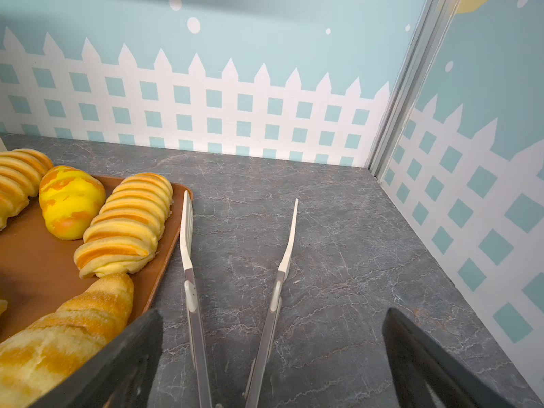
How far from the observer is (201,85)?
0.425 m

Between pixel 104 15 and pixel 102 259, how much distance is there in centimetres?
38.8

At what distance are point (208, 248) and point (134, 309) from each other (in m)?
0.091

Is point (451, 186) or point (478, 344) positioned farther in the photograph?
point (451, 186)

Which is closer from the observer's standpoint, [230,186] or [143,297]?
[143,297]

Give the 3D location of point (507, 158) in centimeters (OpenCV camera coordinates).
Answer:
(27.9, -5.0, 26.9)

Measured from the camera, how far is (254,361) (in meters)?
0.190

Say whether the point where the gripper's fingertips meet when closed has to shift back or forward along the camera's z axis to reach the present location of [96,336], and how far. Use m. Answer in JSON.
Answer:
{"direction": "forward", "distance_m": 0.058}

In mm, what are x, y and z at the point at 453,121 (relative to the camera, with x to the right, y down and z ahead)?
(275, -117, 342)

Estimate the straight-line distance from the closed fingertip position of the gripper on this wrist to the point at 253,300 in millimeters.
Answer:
142

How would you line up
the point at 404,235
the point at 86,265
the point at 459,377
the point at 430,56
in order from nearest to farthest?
the point at 459,377
the point at 86,265
the point at 404,235
the point at 430,56

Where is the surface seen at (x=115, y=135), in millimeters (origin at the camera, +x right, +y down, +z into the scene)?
(-323, -134, 467)

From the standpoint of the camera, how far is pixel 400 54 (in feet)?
1.346

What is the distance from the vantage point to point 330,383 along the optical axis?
0.611ft

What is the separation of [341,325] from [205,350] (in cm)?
12.5

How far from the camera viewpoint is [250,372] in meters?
0.184

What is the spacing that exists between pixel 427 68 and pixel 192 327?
506 mm

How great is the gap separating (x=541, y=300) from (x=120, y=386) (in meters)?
0.361

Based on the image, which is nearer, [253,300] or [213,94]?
[253,300]

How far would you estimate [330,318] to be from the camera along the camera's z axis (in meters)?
0.227

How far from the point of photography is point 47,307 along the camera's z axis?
196 millimetres

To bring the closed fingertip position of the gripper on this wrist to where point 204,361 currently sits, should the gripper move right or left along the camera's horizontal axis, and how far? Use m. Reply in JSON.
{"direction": "left", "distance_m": 0.048}

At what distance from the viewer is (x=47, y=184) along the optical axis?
0.866ft

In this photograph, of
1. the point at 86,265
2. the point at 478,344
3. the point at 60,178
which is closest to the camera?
the point at 86,265

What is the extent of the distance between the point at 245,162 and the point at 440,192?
33.4 centimetres

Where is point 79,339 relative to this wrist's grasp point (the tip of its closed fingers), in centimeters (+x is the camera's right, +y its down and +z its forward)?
(-11.9, 3.2, 4.9)

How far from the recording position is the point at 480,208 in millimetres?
298
